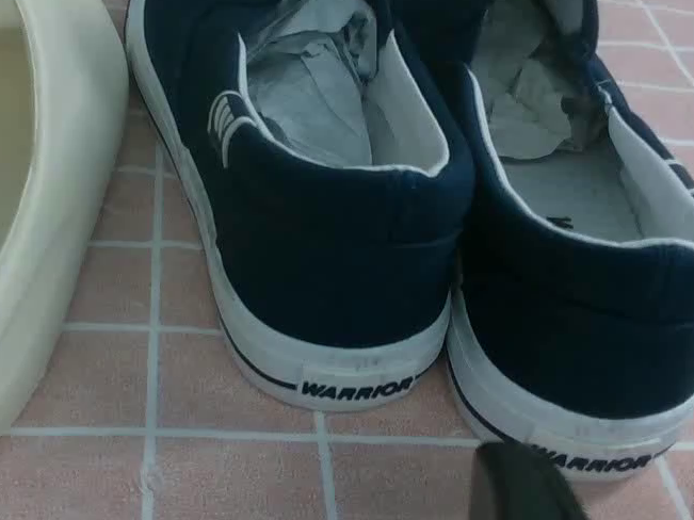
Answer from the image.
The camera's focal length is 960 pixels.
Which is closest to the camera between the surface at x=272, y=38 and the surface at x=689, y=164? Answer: the surface at x=272, y=38
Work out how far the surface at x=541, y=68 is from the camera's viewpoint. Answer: 33.3cm
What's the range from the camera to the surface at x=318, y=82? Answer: 34.2cm
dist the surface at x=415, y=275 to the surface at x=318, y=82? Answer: 11.2cm
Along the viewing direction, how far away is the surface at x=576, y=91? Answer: 32.3cm
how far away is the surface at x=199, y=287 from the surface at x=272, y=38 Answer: 9.1cm
